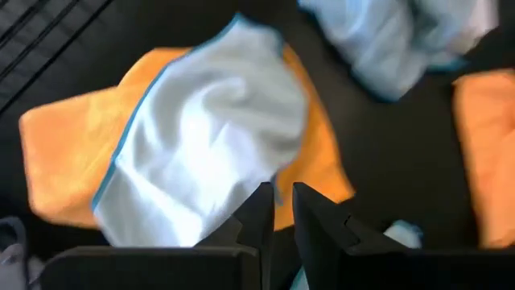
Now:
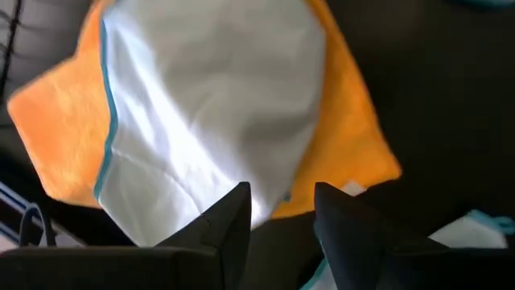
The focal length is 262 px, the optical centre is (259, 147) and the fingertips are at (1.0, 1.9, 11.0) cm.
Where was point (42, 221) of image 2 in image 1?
[19, 238]
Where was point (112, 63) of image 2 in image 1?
[151, 95]
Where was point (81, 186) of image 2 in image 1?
[85, 195]
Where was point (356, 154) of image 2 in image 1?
[325, 178]
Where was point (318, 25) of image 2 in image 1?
[303, 94]
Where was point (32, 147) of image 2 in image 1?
[35, 158]
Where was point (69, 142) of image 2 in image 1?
[84, 154]
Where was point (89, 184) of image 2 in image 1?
[94, 195]
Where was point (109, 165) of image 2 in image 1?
[111, 177]
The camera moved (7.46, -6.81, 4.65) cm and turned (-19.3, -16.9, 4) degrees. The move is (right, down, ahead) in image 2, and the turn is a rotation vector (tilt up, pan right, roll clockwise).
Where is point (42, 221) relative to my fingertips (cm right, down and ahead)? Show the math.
In image 1: (19, 238)
Lens distortion: small
Without the rotation = (19, 238) rotated by (19.3, 16.9, -4) degrees = (144, 149)
Shift in x = 144 - 42 = 102 px
Pixels from centre = 144 - 259 = -115 px
Depth = (focal length * move right - pixels from centre * move ahead) / shift = (262 * 7.46 - (-115) * 4.65) / 102 = (1954.52 - (-534.75)) / 102 = 2489.27 / 102 = 24.4 cm
Right of the camera ≈ -20.6 cm
Down from the camera ≈ 6.9 cm
Offset = (right, down, depth) - fingertips = (-20.6, 6.9, 24.4) - (1.0, 1.9, 11.0) = (-21.6, 5.0, 13.4) cm
Between the fingers? no
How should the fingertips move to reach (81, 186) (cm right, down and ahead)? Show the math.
In image 1: (85, 195)
Lens distortion: small
Without the rotation = (85, 195) rotated by (19.3, 16.9, -4) degrees = (182, 113)
Shift in x = 182 - 81 = 101 px
Pixels from centre = 182 - 259 = -77 px
Depth = (focal length * move right - pixels from centre * move ahead) / shift = (262 * 7.46 - (-77) * 4.65) / 101 = (1954.52 - (-358.05)) / 101 = 2312.57 / 101 = 22.9 cm
Right of the camera ≈ -15.8 cm
Down from the camera ≈ 3.5 cm
Offset = (right, down, depth) - fingertips = (-15.8, 3.5, 22.9) - (1.0, 1.9, 11.0) = (-16.8, 1.6, 11.9) cm
Between the fingers? no
